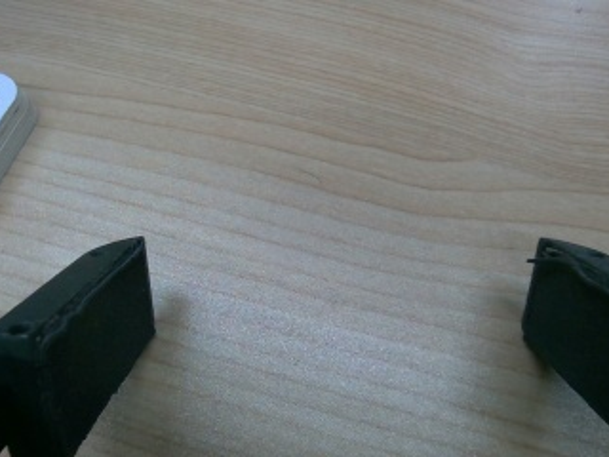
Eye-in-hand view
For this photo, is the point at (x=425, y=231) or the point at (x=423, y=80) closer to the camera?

the point at (x=425, y=231)

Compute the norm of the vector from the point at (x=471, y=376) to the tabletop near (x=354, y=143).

69 millimetres

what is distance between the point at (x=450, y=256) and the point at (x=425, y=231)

9 millimetres

